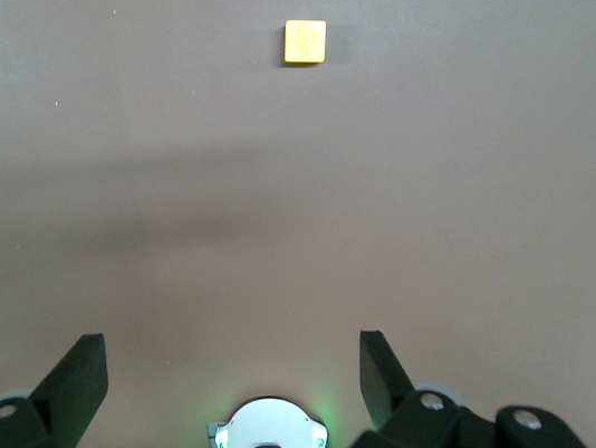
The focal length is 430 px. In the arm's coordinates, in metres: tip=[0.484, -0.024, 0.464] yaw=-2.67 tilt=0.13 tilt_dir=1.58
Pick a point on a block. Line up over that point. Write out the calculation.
Block: pixel (306, 40)
Going straight down, the gripper lands at: (269, 149)
Offset right in the picture ≈ 0.049 m
Offset up in the picture ≈ 0.143 m
Picture right, in the arm's axes = (cos(yaw), sin(yaw)) = (cos(-2.67), sin(-2.67)) = (-0.891, -0.454)
Picture up, in the arm's axes = (-sin(yaw), cos(yaw)) = (0.454, -0.891)
Move = offset right × picture right + offset up × picture up = 0.049 × (-0.891, -0.454) + 0.143 × (0.454, -0.891) = (0.021, -0.150) m
Goal = tip + move = (0.484, -0.024) + (0.021, -0.150) = (0.505, -0.174) m
Distance to move = √(0.021² + (-0.150)²) = 0.151 m
Lined up before moving (within 0.02 m)? 0.151 ≥ 0.02, so no
